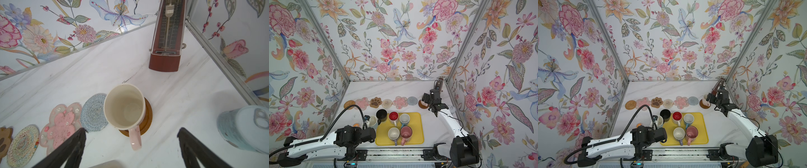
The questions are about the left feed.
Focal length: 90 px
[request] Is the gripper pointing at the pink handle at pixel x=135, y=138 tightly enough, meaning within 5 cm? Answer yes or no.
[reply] no
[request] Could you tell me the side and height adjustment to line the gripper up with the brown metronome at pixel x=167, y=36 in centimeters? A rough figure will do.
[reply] 9 cm right; 7 cm up
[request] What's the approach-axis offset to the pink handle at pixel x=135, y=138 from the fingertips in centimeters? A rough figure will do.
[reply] roughly 4 cm
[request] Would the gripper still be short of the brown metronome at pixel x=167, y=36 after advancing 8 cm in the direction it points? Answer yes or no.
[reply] yes
